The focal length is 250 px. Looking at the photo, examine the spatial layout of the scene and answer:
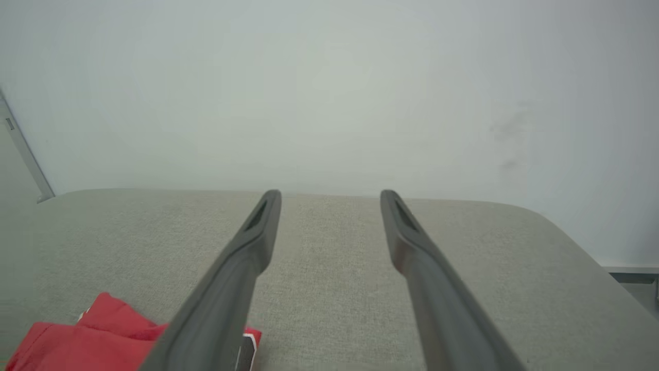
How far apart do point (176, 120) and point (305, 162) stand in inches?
14.54

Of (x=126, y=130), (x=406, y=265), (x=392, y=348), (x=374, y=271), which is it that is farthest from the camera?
(x=126, y=130)

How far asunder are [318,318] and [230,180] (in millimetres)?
556

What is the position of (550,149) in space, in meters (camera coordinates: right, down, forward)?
(0.514, -0.079, 0.563)

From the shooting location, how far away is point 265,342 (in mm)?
239

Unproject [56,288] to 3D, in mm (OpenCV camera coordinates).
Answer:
(-348, 134, 300)

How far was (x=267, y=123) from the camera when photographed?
63.7 cm

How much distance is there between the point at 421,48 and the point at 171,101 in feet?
2.063

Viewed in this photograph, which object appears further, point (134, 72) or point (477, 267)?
point (134, 72)

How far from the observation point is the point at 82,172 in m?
0.809

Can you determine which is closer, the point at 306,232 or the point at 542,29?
the point at 306,232

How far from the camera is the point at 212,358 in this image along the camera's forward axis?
0.171 feet

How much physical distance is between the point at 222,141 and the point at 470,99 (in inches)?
24.43

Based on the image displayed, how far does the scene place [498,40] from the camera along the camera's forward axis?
1.628ft

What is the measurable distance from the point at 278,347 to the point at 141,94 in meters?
0.734

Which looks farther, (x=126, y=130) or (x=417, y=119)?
(x=126, y=130)

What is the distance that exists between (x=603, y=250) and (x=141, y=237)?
3.543 feet

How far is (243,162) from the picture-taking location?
69.2 centimetres

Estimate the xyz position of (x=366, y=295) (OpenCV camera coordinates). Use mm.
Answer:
(43, 127, 283)

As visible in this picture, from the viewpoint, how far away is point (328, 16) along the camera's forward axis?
1.716ft

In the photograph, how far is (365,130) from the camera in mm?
611

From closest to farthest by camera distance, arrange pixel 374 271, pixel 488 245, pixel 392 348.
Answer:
pixel 392 348 → pixel 374 271 → pixel 488 245

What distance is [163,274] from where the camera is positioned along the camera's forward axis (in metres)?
0.318
